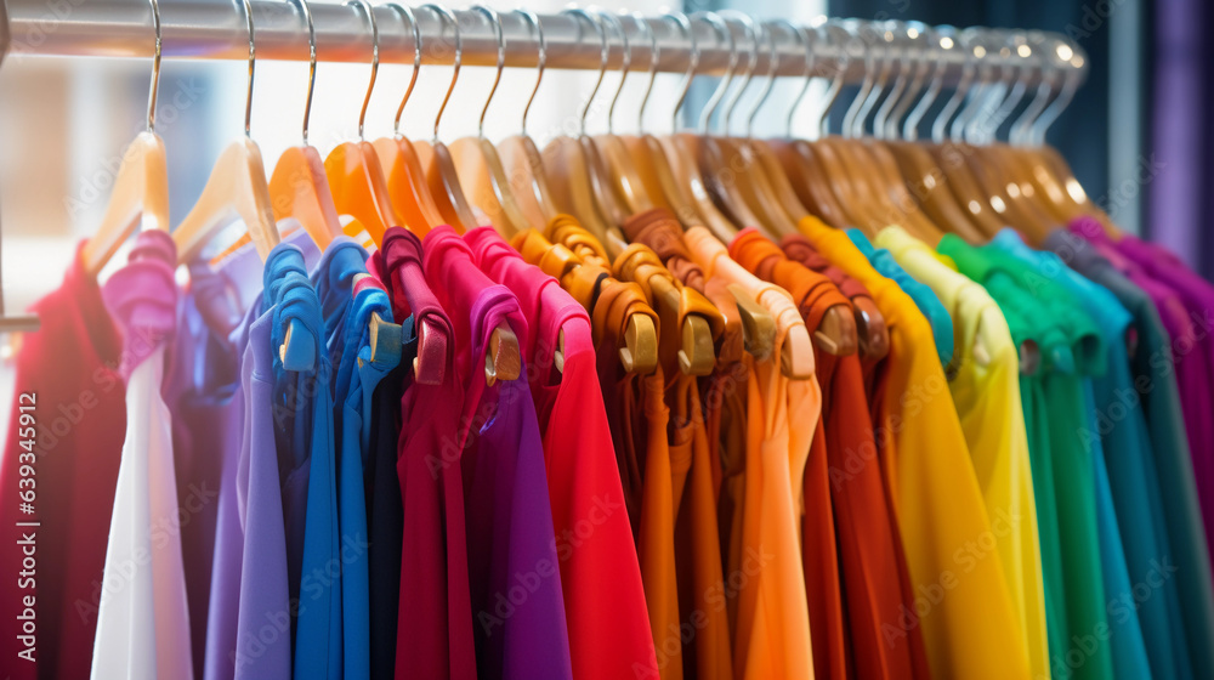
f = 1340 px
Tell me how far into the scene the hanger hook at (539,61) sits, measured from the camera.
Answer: 1023 millimetres.
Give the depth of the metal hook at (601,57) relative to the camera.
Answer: 1040 millimetres.
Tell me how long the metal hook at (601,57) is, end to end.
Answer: 95 millimetres.
